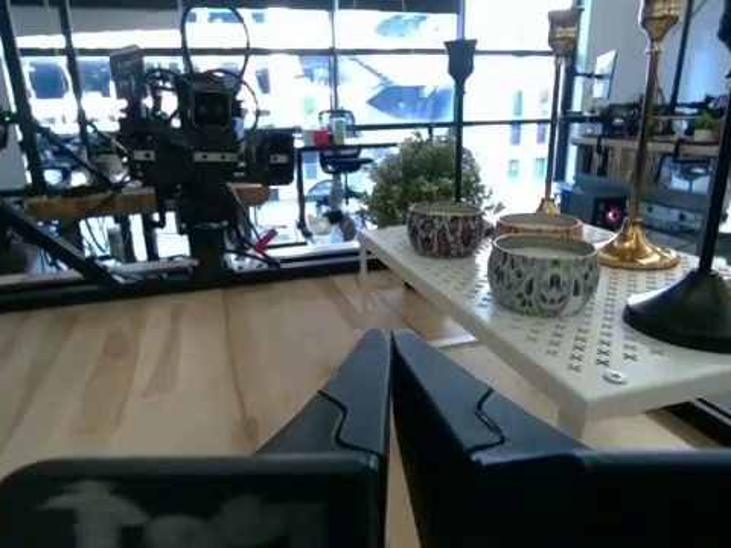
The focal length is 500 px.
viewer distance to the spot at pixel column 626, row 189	342 centimeters
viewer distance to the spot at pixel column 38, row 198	152 centimeters
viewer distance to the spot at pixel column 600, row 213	334 centimeters
